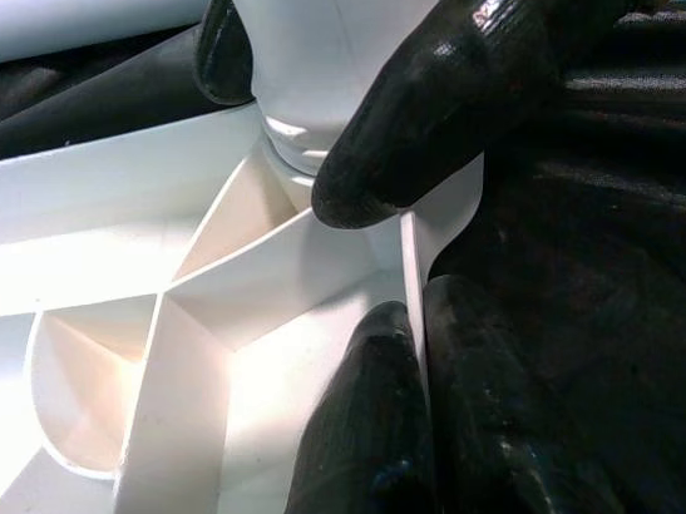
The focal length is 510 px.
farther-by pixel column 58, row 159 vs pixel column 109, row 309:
1.7 in.
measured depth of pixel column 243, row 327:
5.6 in.
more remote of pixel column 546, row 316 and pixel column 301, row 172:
Pixel column 301, row 172.
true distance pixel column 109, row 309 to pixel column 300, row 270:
2.0 in.
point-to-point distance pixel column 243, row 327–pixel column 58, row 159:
3.7 in.
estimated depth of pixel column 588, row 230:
4.7 in.
